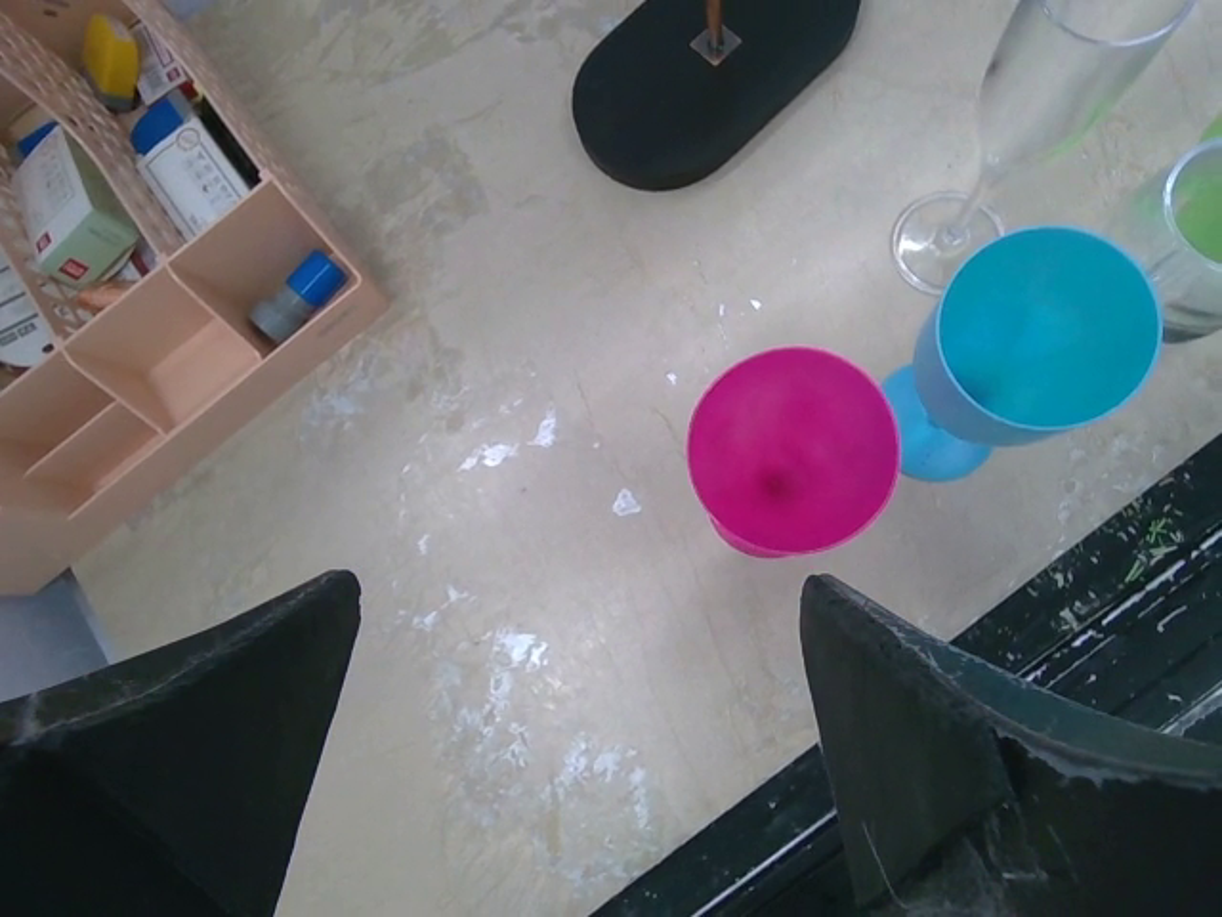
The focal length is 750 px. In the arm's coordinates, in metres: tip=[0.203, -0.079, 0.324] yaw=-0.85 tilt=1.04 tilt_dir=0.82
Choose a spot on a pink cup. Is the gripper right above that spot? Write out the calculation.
Pink cup: at (791, 434)
Where the gripper would land: (681, 605)
Error right in the picture ≈ 0.061 m
Error up in the picture ≈ 0.082 m
Picture right, in the arm's axes = (cos(yaw), sin(yaw)) = (cos(-0.85), sin(-0.85)) = (0.660, -0.751)
Picture up, in the arm's axes = (-sin(yaw), cos(yaw)) = (0.751, 0.660)
Move = error right · picture right + error up · picture up = 0.061 · (0.660, -0.751) + 0.082 · (0.751, 0.660) = (0.102, 0.008) m
Goal = tip + move = (0.203, -0.079) + (0.102, 0.008) = (0.305, -0.071) m
Length of the move = √(0.102² + 0.008²) = 0.102 m
Lined up (within 0.02 m)? 0.102 ≥ 0.02, so no
